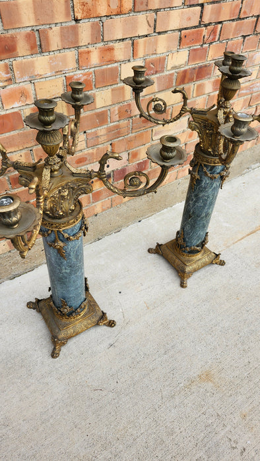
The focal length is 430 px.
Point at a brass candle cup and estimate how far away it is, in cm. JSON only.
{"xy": [46, 111], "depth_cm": 89.4}
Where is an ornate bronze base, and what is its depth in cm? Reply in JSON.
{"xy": [67, 323], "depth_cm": 138.1}
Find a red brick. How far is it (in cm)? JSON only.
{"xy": [44, 66], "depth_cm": 120.3}
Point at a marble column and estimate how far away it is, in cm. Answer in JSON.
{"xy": [65, 265], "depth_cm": 122.1}
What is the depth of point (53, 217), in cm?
110.0
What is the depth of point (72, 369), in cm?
133.0
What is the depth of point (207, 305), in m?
1.521
